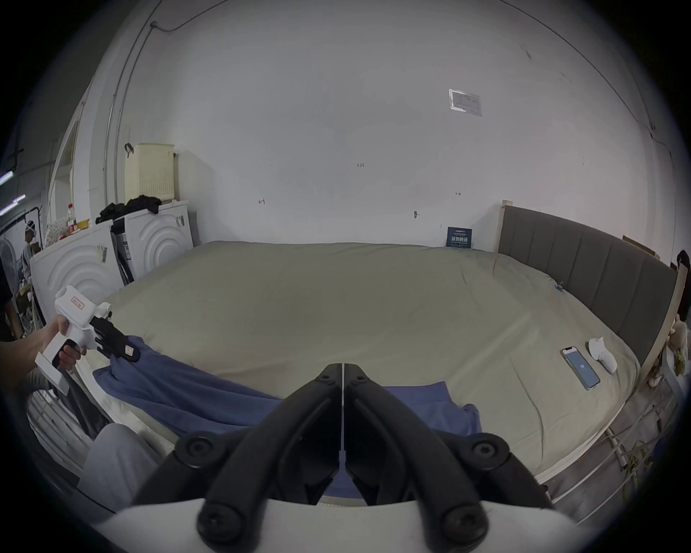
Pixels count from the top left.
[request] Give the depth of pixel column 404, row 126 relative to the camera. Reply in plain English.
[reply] Approximately 37.7 inches.
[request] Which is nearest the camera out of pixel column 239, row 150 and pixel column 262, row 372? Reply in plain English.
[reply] The nearer one is pixel column 262, row 372.
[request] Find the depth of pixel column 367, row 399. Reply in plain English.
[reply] About 2.8 inches.
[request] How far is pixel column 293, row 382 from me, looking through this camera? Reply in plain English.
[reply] Depth: 12.0 inches.
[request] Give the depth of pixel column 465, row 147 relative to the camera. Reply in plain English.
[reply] It's roughly 37.4 inches from the lens.
